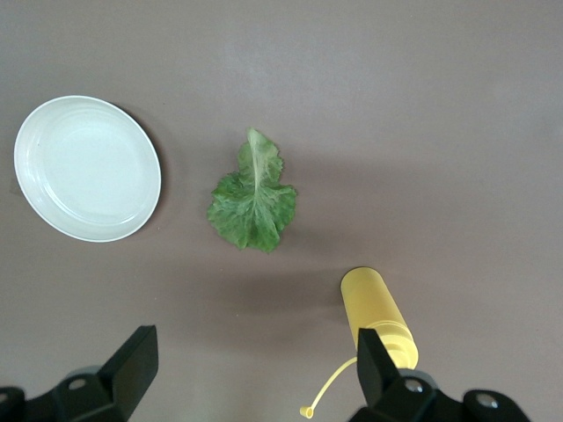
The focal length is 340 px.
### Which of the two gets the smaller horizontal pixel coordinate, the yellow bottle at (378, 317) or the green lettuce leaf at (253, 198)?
the green lettuce leaf

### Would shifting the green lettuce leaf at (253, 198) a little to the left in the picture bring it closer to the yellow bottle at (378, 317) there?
no

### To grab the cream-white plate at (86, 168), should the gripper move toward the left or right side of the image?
left

